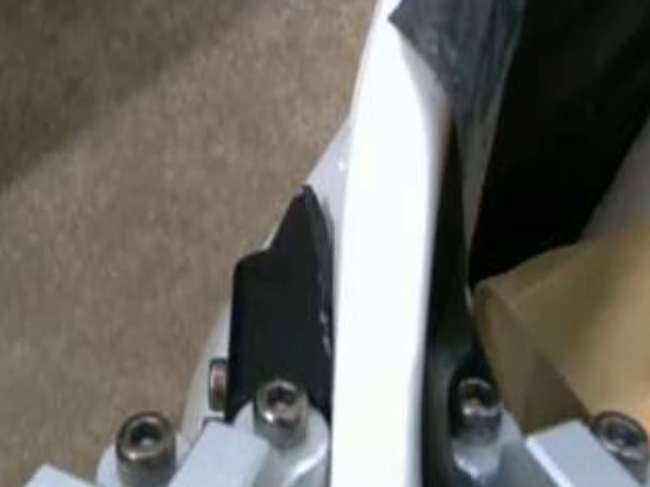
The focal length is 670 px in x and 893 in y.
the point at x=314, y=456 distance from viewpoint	8.6 cm
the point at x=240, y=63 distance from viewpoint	54.5 cm
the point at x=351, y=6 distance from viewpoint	59.8 cm
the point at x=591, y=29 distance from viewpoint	18.8 cm
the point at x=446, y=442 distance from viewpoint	9.1 cm
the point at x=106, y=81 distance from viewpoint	50.7 cm
